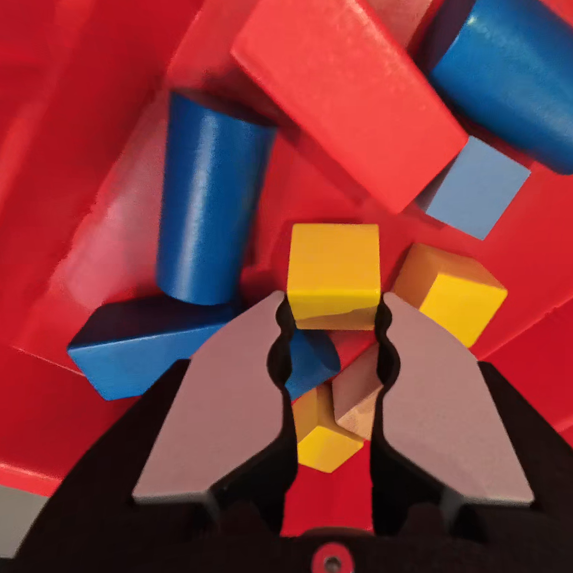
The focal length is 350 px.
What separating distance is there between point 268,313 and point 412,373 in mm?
49

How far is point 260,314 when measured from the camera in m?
0.113

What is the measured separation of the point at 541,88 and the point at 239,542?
0.125 m

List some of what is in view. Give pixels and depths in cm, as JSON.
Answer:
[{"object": "red bin", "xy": [32, 19], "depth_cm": 6.8}, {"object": "red block", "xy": [344, 73], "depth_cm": 9.2}, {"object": "yellow cube", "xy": [333, 268], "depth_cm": 12.2}, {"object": "blue wedge", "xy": [136, 342], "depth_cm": 13.6}]

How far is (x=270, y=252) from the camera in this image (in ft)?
0.493

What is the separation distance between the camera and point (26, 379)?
0.169 meters

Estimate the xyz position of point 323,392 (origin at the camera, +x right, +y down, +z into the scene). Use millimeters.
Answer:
(21, 58, 183)

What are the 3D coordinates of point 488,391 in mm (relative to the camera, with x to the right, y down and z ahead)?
(49, 25, 75)

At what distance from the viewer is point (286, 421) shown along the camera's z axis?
0.073m

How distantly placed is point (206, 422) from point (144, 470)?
0.55 inches

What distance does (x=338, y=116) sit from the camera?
97 mm

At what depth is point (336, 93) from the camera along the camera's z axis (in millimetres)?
95

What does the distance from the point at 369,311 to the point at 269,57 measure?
3.09 inches

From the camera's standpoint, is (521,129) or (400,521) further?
(400,521)

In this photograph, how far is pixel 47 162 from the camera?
0.098m

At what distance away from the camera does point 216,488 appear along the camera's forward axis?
0.062m
